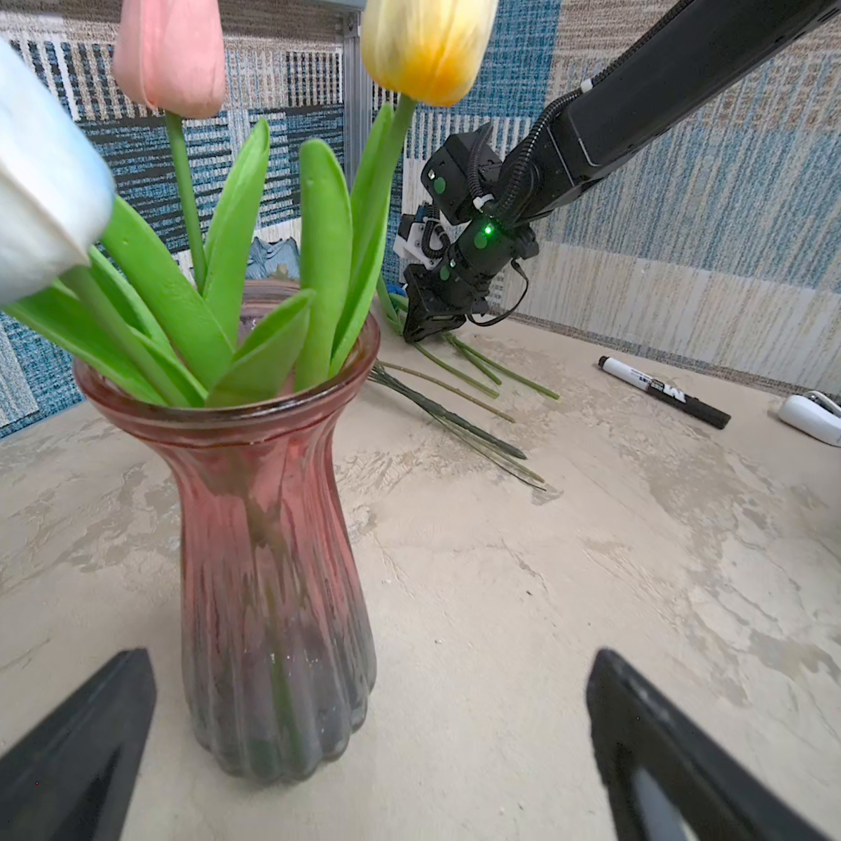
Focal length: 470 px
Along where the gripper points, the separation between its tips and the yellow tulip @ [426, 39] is 8 cm.
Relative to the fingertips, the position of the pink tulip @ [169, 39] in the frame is higher.
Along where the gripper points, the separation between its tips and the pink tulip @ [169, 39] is 12 cm.
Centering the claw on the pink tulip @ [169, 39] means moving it 6 cm to the left and 12 cm up.
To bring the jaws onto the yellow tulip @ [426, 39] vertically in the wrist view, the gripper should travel 11 cm up.
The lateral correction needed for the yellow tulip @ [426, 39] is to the right.
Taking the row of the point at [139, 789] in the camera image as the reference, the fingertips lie above it.
